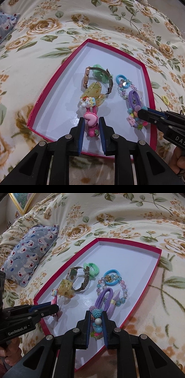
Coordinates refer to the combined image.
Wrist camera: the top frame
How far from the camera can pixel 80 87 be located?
0.172m

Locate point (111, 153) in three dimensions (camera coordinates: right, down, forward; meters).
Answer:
(0.017, 0.054, 0.063)

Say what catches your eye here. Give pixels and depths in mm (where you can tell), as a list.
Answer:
- colourful beaded bracelet (134, 119)
- yellow hair ring (165, 99)
- pink hair clip (90, 118): 118 mm
- red-rimmed tray (56, 79): 146 mm
- watch (87, 77): 158 mm

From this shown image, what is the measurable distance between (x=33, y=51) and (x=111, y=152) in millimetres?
333

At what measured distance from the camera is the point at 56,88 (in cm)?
15.3

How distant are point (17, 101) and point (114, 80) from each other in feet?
0.746

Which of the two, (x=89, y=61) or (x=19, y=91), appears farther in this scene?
(x=89, y=61)

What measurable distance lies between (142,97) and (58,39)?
0.364m

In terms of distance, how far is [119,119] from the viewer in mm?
155

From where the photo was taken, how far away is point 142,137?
0.461 ft

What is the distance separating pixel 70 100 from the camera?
151 mm

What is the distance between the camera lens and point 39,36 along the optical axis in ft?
0.933

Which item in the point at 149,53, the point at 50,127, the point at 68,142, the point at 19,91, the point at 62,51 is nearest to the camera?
the point at 68,142

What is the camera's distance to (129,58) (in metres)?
0.268

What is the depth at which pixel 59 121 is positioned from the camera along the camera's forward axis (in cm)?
12.7

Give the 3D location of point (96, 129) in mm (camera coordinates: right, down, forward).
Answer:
(6, 54, 121)

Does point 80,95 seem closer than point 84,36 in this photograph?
Yes

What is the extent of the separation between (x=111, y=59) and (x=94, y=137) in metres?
0.226
